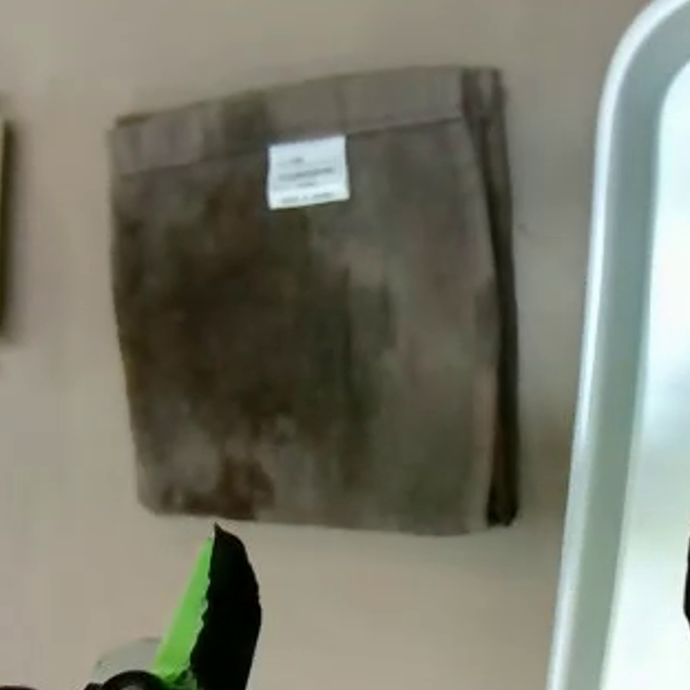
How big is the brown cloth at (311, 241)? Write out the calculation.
Physical size ≈ 16.2 cm
Endpoints: (304, 83), (325, 525)
Size in the image = sqrt((325 - 304)^2 + (525 - 83)^2) = 442 px
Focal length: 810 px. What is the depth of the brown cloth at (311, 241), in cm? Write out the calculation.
Distance from the camera = focal length * physical size / size in the image = 810 * 16.2 / 442 = 29.7 cm
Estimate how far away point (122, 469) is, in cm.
33.5
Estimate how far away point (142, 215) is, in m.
0.308
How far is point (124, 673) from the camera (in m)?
0.098
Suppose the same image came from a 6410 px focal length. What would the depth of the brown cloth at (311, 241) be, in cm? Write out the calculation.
Distance from the camera = focal length * physical size / size in the image = 6410 * 16.2 / 442 = 234.9 cm
